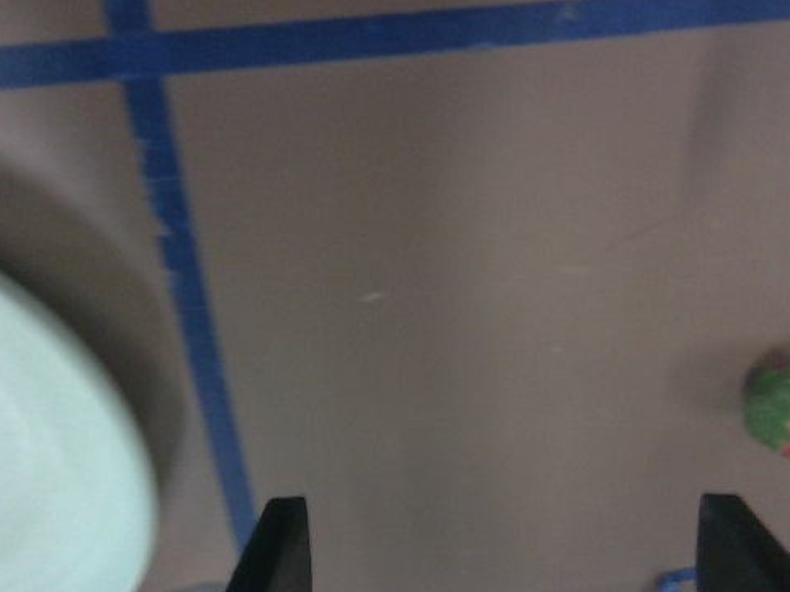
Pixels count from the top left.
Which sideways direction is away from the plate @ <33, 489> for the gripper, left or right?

right

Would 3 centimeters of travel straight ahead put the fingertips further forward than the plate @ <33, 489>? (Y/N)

N

